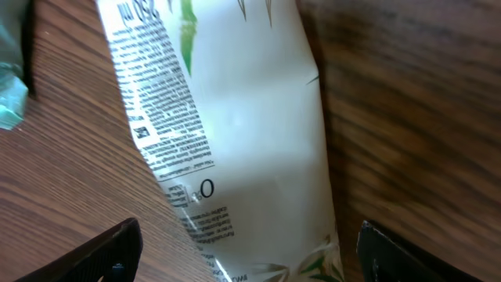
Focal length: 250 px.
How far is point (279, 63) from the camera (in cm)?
7.7
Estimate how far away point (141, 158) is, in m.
0.139
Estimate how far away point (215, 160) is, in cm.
7.7
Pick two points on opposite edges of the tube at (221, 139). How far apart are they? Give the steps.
Actual span ~ 6.0 cm
Opposite edges: (139, 150), (323, 127)
Apparent span = sqrt((323 - 139)**2 + (150 - 127)**2) = 185 px
